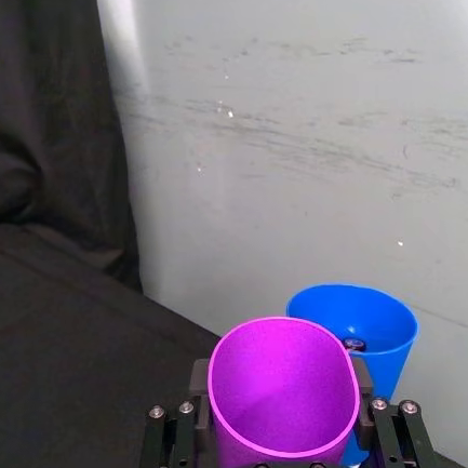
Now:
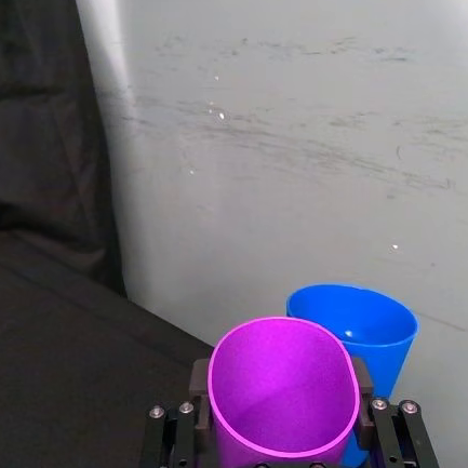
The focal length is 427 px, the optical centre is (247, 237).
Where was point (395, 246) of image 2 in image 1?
[399, 244]
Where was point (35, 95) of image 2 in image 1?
[48, 92]
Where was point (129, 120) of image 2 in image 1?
[137, 117]
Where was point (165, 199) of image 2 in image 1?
[173, 196]
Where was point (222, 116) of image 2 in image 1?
[230, 114]
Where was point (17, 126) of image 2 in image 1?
[31, 122]
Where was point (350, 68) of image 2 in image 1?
[359, 69]
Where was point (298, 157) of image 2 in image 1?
[306, 155]
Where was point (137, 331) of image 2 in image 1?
[149, 322]
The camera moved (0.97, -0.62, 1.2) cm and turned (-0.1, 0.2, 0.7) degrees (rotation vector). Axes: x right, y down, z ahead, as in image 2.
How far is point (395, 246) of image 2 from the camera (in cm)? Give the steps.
In image 1: (399, 244)
Lens distortion: small
Corrected for the turn = (399, 244) rotated by (0.1, -0.2, -0.7) degrees = (397, 241)
Parallax in y = 241 − 246 = -5 px, too small to triangulate
Depth by eye ≈ 57.3 cm
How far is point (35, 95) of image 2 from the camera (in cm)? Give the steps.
In image 1: (48, 92)
Lens distortion: small
Corrected for the turn = (48, 92) rotated by (0.1, -0.2, -0.7) degrees = (44, 93)
Parallax in x = 44 − 35 = 9 px, too small to triangulate
Depth by eye ≈ 63.3 cm
